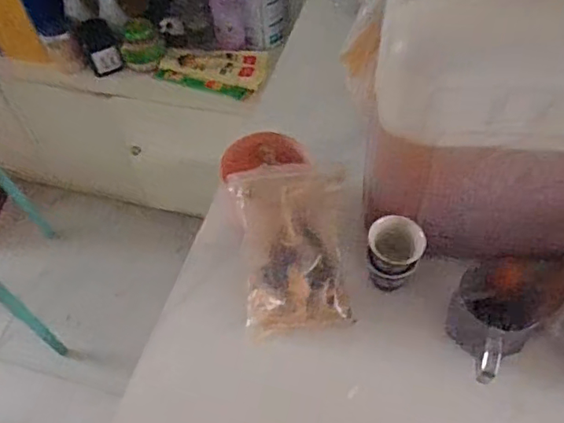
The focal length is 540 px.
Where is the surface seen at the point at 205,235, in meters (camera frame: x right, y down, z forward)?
(-0.089, 0.028, 0.631)

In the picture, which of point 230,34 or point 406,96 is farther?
point 230,34

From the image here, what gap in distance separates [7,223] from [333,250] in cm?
129.5

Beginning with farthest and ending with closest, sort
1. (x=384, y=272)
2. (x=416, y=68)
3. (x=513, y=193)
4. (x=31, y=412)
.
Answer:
(x=31, y=412) → (x=384, y=272) → (x=513, y=193) → (x=416, y=68)

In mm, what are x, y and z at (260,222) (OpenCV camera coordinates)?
(-22, 11, 553)

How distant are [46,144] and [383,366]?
1274 millimetres

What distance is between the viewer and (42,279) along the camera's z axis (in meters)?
1.577

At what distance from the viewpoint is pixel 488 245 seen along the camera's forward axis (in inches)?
21.21

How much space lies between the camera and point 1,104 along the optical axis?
1.420 metres

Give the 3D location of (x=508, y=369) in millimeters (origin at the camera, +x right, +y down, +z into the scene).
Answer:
(214, 149, 510)

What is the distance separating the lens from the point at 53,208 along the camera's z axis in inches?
61.98

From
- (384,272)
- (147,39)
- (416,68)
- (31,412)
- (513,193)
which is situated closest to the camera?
(416,68)

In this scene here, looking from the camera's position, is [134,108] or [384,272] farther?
[134,108]

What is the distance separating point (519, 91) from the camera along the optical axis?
41.9 centimetres

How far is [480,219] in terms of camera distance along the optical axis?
0.524 meters

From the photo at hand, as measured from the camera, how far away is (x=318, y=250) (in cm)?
54.1

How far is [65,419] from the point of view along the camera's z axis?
4.305 ft

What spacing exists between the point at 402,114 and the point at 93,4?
97.3 centimetres

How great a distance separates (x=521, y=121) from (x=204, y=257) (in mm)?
359

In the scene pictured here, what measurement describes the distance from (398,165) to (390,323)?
16.1 cm

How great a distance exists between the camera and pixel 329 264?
541 mm

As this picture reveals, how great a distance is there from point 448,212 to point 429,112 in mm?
119

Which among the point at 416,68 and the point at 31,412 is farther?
the point at 31,412
